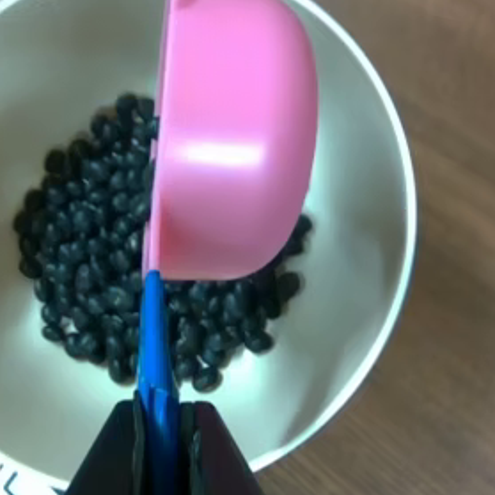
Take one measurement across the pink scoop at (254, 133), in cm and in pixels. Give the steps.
Real span ~ 3.1 cm
Opposite edges: (160, 126), (314, 139)
Apparent span = sqrt((314 - 160)**2 + (139 - 126)**2) = 155 px
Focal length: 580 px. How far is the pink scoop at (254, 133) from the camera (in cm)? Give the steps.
Distance from the camera = focal length * real span / apparent span = 580 * 3.1 / 155 = 11.6 cm
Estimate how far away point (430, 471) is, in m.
0.235
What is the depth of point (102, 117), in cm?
24.5
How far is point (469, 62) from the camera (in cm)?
25.8
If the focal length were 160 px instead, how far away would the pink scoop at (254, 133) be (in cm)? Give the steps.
Distance from the camera = focal length * real span / apparent span = 160 * 3.1 / 155 = 3.2 cm
